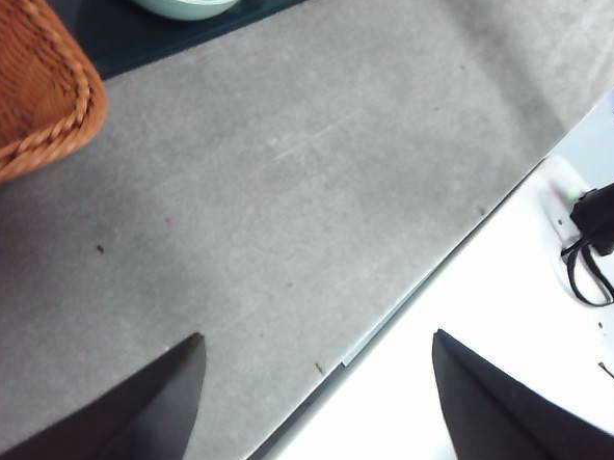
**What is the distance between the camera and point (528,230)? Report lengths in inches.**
17.6

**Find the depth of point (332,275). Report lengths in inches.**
13.7

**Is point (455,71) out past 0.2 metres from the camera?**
Yes

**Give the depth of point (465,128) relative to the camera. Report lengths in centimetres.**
45.8

